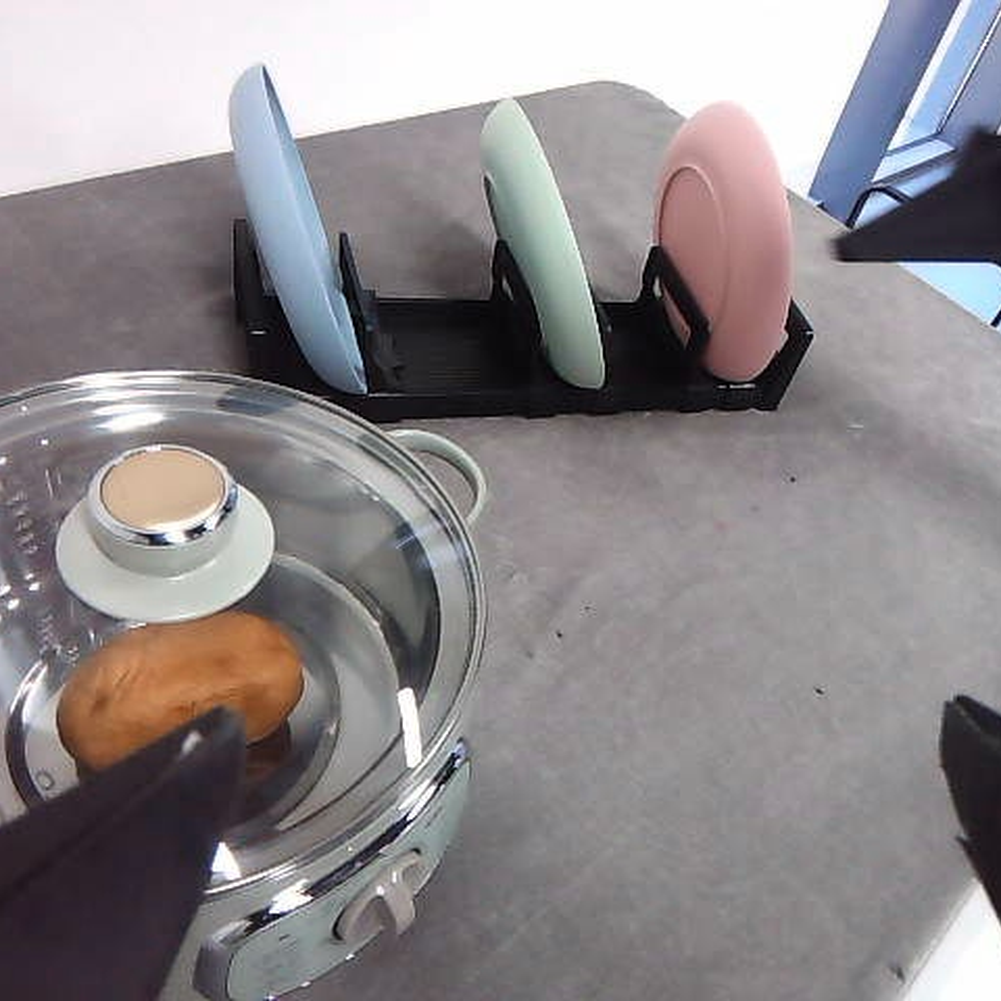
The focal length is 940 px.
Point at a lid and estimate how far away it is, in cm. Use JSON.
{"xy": [368, 568], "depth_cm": 47.9}
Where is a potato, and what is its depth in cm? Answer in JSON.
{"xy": [159, 676], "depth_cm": 38.0}
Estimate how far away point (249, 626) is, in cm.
40.7
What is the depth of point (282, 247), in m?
0.524
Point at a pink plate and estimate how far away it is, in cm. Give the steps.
Pixel: (720, 217)
Endpoints: (723, 103), (723, 378)
Span in pixels = 378 − 103 = 275 px
Physical span ≈ 19.5 cm
Distance from the camera = focal length × physical span ÷ span in pixels = 940 × 19.5 ÷ 275 = 66.7 cm
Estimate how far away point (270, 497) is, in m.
0.467
